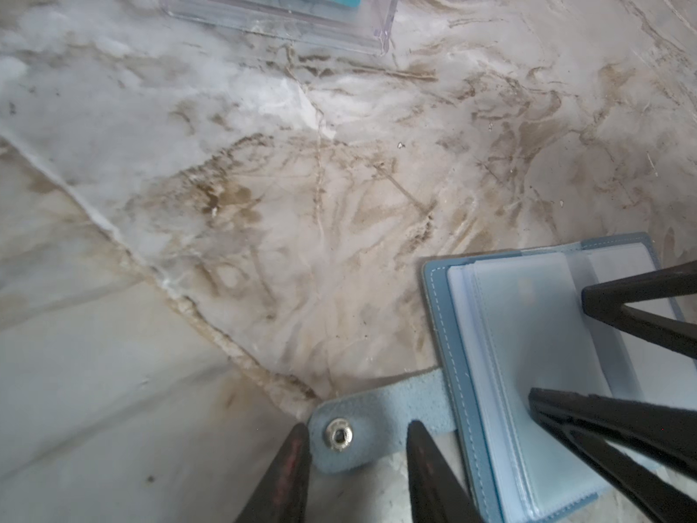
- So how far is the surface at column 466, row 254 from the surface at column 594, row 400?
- 2.7 inches or so.
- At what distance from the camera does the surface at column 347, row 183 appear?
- The camera is 5.2 inches from the surface at column 347, row 183.
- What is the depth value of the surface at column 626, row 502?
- About 4.8 inches.
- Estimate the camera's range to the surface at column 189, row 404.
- Approximately 3.6 inches.
